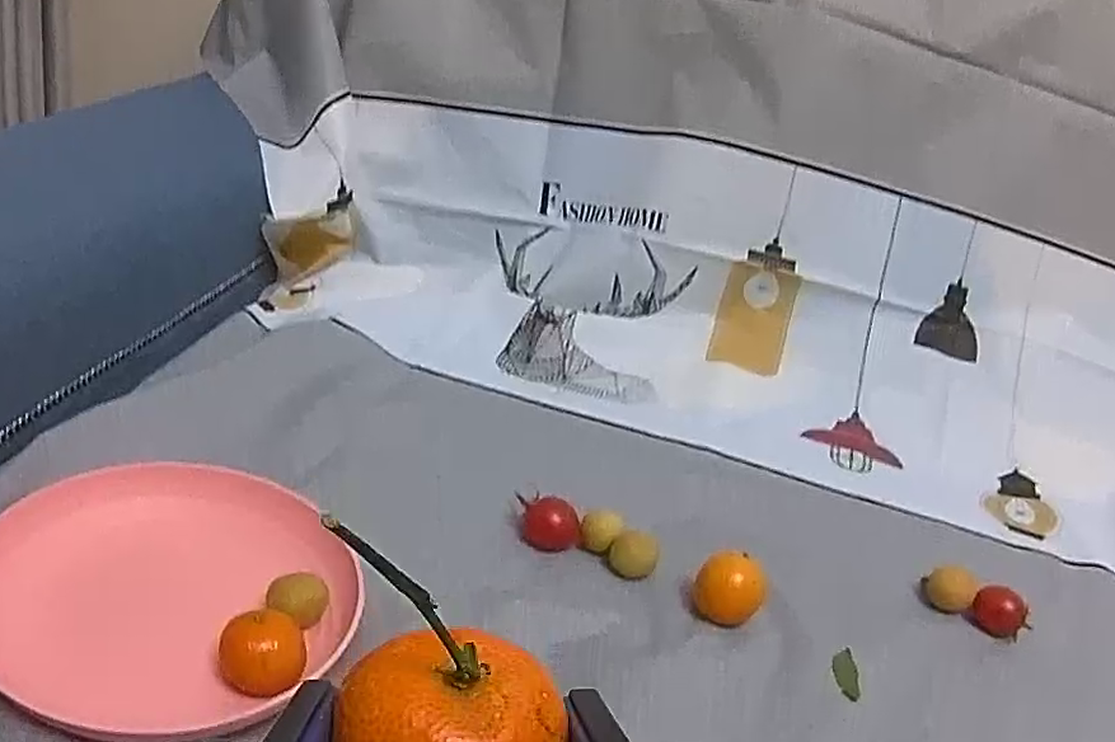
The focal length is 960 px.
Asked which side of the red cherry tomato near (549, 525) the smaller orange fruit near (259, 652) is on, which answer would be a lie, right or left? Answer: right
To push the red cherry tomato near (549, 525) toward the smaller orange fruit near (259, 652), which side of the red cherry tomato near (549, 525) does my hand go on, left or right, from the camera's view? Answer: right
